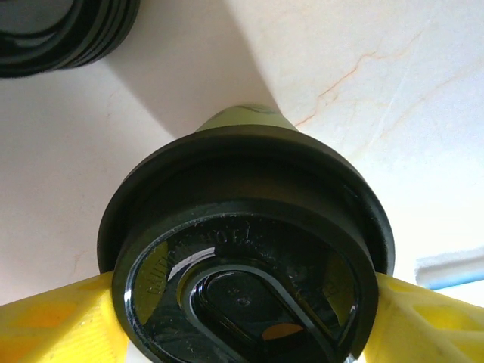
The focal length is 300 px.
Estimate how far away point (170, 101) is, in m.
0.176
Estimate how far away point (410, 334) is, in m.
0.063
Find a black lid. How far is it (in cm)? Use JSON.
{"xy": [244, 234], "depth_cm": 7.6}
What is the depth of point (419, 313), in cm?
6.8
